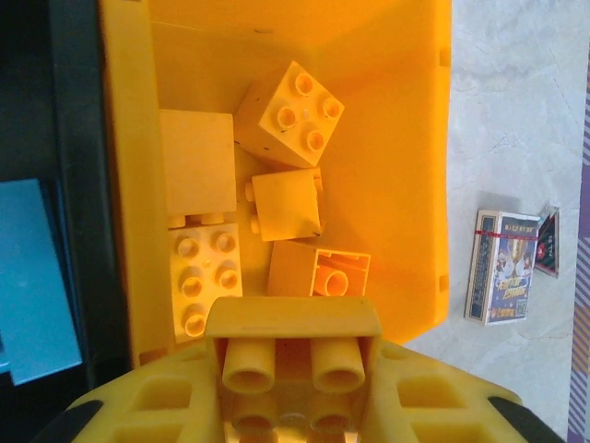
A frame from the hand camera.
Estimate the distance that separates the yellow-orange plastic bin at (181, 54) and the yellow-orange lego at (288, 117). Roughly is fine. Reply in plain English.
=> In the real scene, the yellow-orange plastic bin at (181, 54) and the yellow-orange lego at (288, 117) are separated by 6 centimeters, point to point.
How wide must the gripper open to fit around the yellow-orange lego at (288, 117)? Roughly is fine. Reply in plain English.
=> Edge to edge, the yellow-orange lego at (288, 117) spans 4 centimeters.
